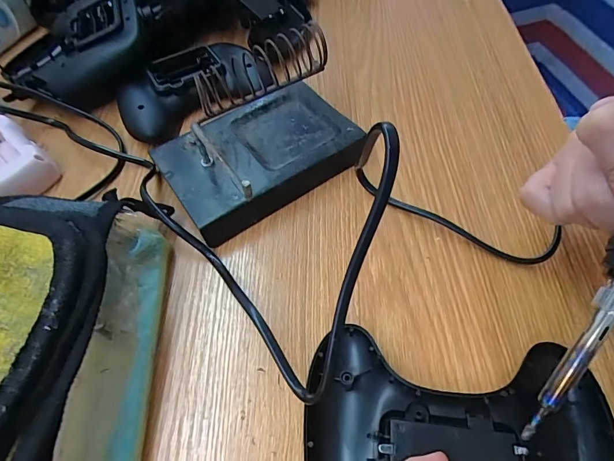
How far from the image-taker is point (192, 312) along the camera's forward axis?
215mm

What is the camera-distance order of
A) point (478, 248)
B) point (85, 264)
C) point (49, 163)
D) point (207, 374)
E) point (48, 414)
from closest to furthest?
1. point (48, 414)
2. point (85, 264)
3. point (207, 374)
4. point (478, 248)
5. point (49, 163)

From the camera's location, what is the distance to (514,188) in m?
0.249

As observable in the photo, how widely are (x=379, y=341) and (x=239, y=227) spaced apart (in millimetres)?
108

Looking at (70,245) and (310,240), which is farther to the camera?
(310,240)

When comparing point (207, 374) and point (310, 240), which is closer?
point (207, 374)

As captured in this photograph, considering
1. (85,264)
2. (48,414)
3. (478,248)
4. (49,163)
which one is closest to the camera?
(48,414)

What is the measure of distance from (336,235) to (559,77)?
1.539m

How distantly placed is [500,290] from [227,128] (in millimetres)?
203

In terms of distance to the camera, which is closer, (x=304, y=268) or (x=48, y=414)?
(x=48, y=414)

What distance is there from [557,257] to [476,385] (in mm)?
89

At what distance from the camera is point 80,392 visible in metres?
0.169

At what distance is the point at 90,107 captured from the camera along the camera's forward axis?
1.075 feet

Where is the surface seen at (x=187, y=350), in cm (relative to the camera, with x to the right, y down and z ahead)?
(-6.4, 6.4, 20.2)

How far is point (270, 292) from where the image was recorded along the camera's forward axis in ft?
0.715

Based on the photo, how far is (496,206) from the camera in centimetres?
23.9

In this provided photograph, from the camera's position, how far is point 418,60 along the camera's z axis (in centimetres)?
34.2

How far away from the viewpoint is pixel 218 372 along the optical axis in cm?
19.6

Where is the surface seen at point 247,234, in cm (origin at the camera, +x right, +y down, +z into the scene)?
(-3.8, 0.2, 24.3)

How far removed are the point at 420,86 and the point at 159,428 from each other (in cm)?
30.1

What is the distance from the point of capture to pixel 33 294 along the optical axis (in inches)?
6.49

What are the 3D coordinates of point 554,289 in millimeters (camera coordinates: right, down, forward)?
(134, 32, 206)

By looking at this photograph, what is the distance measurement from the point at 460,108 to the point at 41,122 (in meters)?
0.338
